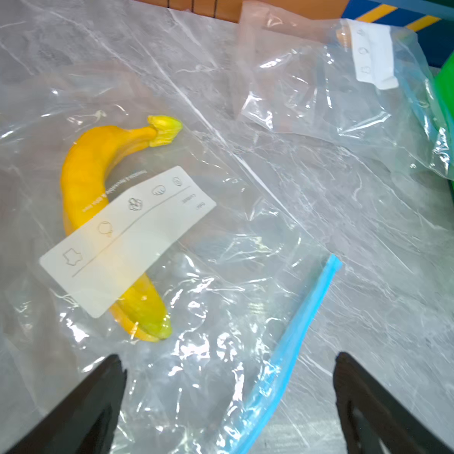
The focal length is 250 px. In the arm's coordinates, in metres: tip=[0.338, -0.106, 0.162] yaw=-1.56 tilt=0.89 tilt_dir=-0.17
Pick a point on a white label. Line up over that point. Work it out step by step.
White label: pixel (126, 236)
Where the gripper would land: (196, 350)
Offset right in the image: about -0.060 m
Offset up in the image: about 0.074 m
Image right, in the arm's axes = (cos(yaw), sin(yaw)) = (cos(-1.56), sin(-1.56)) = (0.011, -1.000)
Image up, in the arm's axes = (-sin(yaw), cos(yaw)) = (1.000, 0.011)
Move = offset right * image right + offset up * image up = -0.060 * (0.011, -1.000) + 0.074 * (1.000, 0.011) = (0.073, 0.061) m
Target = tip + move = (0.338, -0.106) + (0.073, 0.061) = (0.411, -0.045) m
Distance to move = sqrt(0.073^2 + 0.061^2) = 0.095 m
Lined up before the move (within 0.02 m)? 0.095 >= 0.02, so no
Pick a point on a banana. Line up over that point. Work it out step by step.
Banana: pixel (87, 169)
Where the gripper would land: (196, 350)
Offset right in the image: about -0.100 m
Offset up in the image: about 0.127 m
Image right, in the arm's axes = (cos(yaw), sin(yaw)) = (cos(-1.56), sin(-1.56)) = (0.011, -1.000)
Image up, in the arm's axes = (-sin(yaw), cos(yaw)) = (1.000, 0.011)
Move = offset right * image right + offset up * image up = -0.100 * (0.011, -1.000) + 0.127 * (1.000, 0.011) = (0.126, 0.101) m
Target = tip + move = (0.338, -0.106) + (0.126, 0.101) = (0.464, -0.005) m
Distance to move = sqrt(0.126^2 + 0.101^2) = 0.161 m
Lined up before the move (within 0.02 m)? 0.161 >= 0.02, so no
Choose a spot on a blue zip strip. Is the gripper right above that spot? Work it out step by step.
Blue zip strip: pixel (299, 313)
Where the gripper would land: (196, 350)
Offset right in the image: about 0.101 m
Offset up in the image: about 0.030 m
Image right, in the arm's axes = (cos(yaw), sin(yaw)) = (cos(-1.56), sin(-1.56)) = (0.011, -1.000)
Image up, in the arm's axes = (-sin(yaw), cos(yaw)) = (1.000, 0.011)
Move = offset right * image right + offset up * image up = 0.101 * (0.011, -1.000) + 0.030 * (1.000, 0.011) = (0.031, -0.101) m
Target = tip + move = (0.338, -0.106) + (0.031, -0.101) = (0.369, -0.207) m
Distance to move = sqrt(0.031^2 + (-0.101)^2) = 0.106 m
Lined up (within 0.02 m)? 0.106 >= 0.02, so no
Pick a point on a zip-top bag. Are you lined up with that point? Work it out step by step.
Zip-top bag: pixel (209, 243)
Where the gripper would land: (196, 350)
Offset right in the image: about 0.008 m
Offset up in the image: about 0.095 m
Image right, in the arm's axes = (cos(yaw), sin(yaw)) = (cos(-1.56), sin(-1.56)) = (0.011, -1.000)
Image up, in the arm's axes = (-sin(yaw), cos(yaw)) = (1.000, 0.011)
Move = offset right * image right + offset up * image up = 0.008 * (0.011, -1.000) + 0.095 * (1.000, 0.011) = (0.095, -0.007) m
Target = tip + move = (0.338, -0.106) + (0.095, -0.007) = (0.433, -0.113) m
Distance to move = sqrt(0.095^2 + (-0.007)^2) = 0.095 m
Lined up (within 0.02 m)? 0.095 >= 0.02, so no
